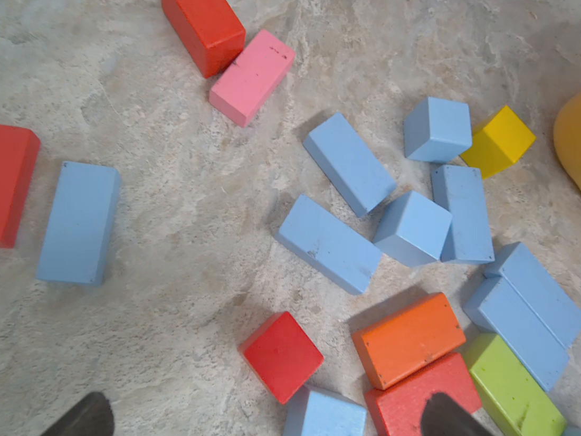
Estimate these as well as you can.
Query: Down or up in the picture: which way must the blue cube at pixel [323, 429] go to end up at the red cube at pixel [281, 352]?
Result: Up.
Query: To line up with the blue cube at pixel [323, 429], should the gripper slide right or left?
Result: Right.
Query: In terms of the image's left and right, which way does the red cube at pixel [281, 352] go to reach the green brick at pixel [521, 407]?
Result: Right.
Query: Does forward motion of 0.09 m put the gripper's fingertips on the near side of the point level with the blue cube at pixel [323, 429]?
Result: No.
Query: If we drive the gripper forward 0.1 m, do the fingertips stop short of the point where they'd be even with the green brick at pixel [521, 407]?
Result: No.
